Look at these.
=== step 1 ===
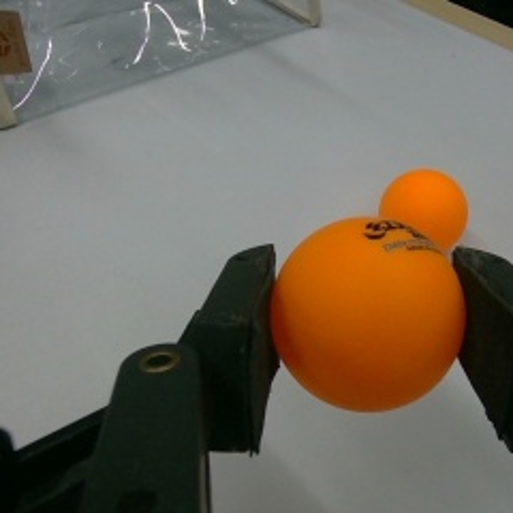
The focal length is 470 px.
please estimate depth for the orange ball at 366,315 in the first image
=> 7.8 cm
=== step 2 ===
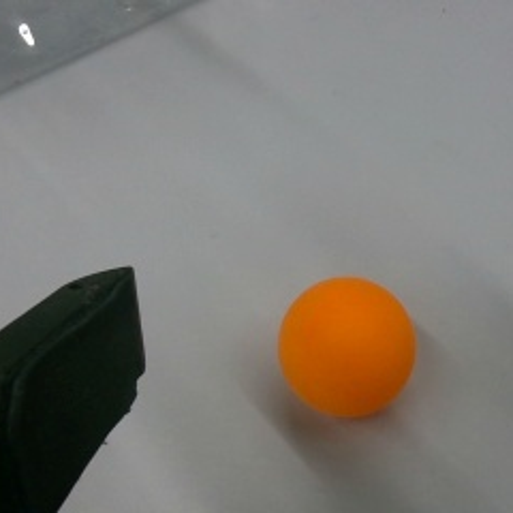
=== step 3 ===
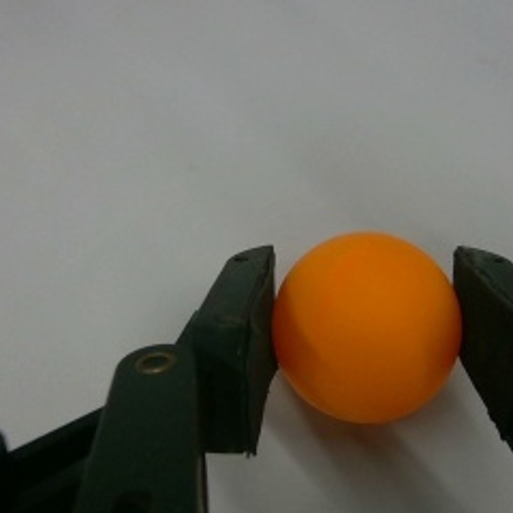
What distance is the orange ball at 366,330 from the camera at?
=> 7.6 cm
